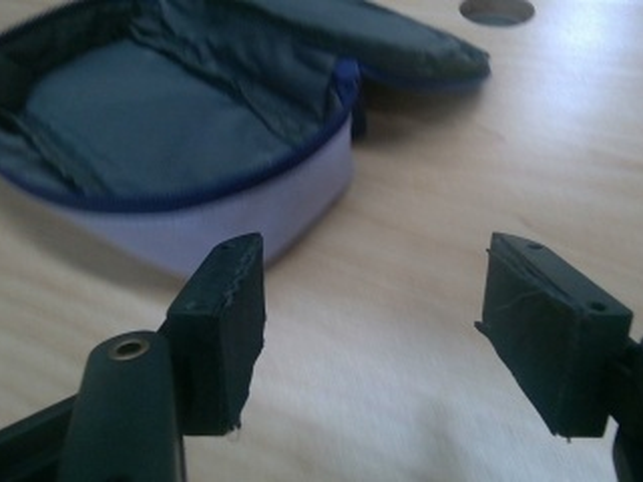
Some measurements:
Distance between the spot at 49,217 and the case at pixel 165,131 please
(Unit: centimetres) About 7 centimetres
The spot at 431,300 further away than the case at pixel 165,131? No
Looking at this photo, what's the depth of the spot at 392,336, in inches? About 6 inches
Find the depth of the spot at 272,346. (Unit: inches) About 6 inches
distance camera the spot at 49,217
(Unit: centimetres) About 21 centimetres
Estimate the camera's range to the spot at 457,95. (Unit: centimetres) About 24 centimetres
